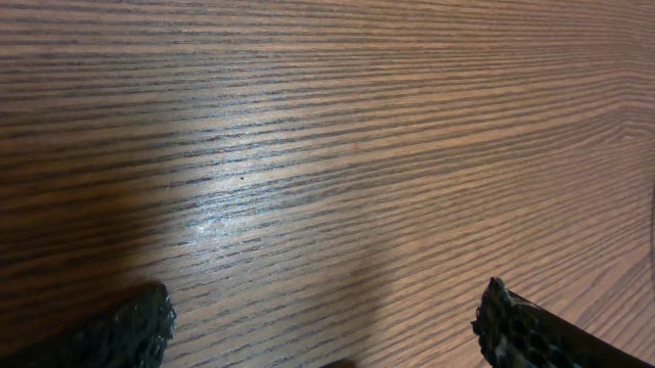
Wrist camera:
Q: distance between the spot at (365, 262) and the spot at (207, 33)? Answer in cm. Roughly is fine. about 9 centimetres
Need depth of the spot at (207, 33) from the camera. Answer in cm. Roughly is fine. about 10 centimetres
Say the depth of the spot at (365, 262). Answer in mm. about 125 millimetres
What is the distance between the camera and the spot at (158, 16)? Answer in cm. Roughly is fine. about 9 centimetres
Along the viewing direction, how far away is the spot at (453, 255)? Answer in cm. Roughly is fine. about 15 centimetres
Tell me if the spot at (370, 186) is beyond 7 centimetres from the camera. yes
